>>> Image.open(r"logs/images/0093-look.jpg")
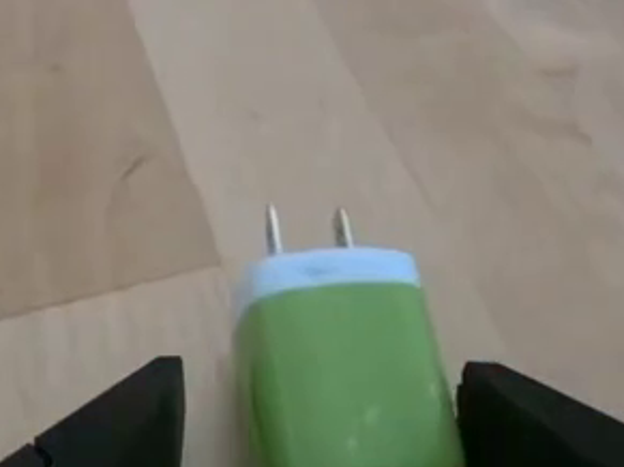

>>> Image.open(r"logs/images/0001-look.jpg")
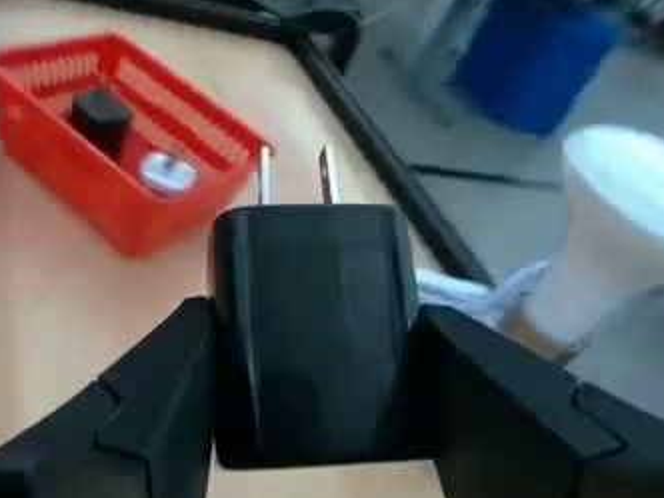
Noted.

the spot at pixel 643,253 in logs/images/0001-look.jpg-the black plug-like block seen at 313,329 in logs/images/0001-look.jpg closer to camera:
The black plug-like block seen at 313,329 in logs/images/0001-look.jpg
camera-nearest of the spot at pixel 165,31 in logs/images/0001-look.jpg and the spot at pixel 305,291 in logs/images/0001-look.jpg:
The spot at pixel 305,291 in logs/images/0001-look.jpg
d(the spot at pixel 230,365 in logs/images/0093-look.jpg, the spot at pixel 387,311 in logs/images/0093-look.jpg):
38 millimetres
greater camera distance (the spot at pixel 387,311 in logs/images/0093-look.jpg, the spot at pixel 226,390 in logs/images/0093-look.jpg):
The spot at pixel 226,390 in logs/images/0093-look.jpg
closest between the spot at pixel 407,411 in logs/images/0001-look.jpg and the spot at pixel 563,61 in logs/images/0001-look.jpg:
The spot at pixel 407,411 in logs/images/0001-look.jpg
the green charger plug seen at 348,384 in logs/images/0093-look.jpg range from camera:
97 millimetres
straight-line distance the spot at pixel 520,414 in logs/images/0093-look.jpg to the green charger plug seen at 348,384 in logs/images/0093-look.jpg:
23 millimetres
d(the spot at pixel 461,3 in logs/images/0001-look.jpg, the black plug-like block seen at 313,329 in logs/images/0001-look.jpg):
3115 millimetres
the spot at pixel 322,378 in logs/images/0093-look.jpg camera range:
97 millimetres
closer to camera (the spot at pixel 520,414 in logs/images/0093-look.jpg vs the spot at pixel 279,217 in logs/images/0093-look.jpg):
The spot at pixel 520,414 in logs/images/0093-look.jpg
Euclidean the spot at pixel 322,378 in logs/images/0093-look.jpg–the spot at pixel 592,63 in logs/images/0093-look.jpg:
141 millimetres
